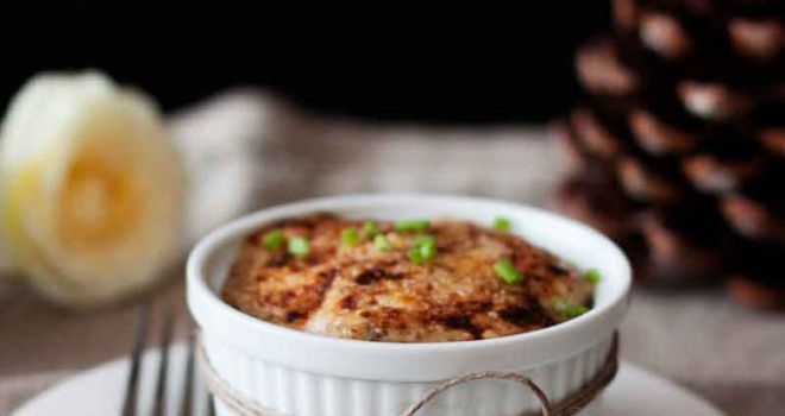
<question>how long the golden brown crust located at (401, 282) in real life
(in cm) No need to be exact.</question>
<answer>Around 7 cm, longest side.</answer>
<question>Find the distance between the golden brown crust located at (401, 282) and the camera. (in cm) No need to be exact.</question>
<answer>Maybe 36 cm.</answer>
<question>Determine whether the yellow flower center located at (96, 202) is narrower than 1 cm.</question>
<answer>nope</answer>
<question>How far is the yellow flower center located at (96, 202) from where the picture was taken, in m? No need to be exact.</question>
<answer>Depth: 0.47 m.</answer>
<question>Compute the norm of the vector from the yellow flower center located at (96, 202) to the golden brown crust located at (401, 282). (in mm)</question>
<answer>Approximately 142 mm.</answer>
